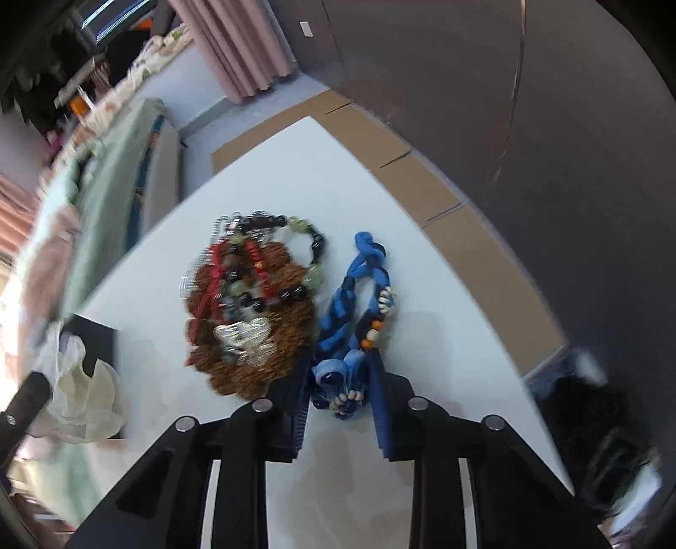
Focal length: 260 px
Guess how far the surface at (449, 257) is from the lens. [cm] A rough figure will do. 59 cm
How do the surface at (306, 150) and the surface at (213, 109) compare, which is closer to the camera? the surface at (306, 150)
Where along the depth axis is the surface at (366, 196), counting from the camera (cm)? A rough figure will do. 16 cm
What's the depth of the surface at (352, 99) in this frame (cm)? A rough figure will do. 88 cm
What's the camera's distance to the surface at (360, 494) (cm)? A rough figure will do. 10 cm
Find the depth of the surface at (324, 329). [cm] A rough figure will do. 13 cm
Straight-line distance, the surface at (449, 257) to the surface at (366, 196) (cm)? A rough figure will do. 50 cm
